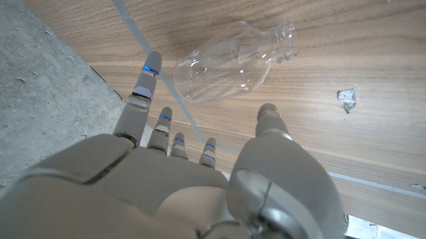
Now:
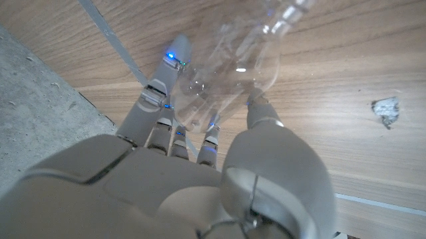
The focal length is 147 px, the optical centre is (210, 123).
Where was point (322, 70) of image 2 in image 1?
[301, 63]
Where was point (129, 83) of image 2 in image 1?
[140, 62]
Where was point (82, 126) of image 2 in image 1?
[94, 98]
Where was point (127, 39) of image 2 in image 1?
[143, 24]
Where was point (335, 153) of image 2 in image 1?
[310, 132]
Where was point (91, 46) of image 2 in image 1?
[109, 26]
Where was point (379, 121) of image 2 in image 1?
[342, 107]
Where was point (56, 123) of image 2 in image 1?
[72, 94]
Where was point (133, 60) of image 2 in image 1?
[146, 42]
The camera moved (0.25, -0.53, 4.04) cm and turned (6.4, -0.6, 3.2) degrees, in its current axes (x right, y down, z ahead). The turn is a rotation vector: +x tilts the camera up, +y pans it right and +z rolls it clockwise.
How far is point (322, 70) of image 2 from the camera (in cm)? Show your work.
Same point in image 1: (301, 63)
Lens distortion: small, but non-square pixels can throw off triangulation
Estimated depth ≈ 12.5 cm
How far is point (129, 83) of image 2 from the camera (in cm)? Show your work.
Same point in image 1: (140, 62)
Lens distortion: small, but non-square pixels can throw off triangulation
Estimated depth ≈ 23.7 cm
